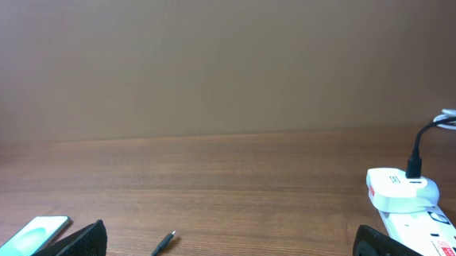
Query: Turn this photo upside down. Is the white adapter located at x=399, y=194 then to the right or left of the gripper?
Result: Left.
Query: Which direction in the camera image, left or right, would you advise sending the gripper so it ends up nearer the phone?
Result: Left.
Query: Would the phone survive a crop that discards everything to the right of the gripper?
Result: Yes.
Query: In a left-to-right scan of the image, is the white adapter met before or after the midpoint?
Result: After.
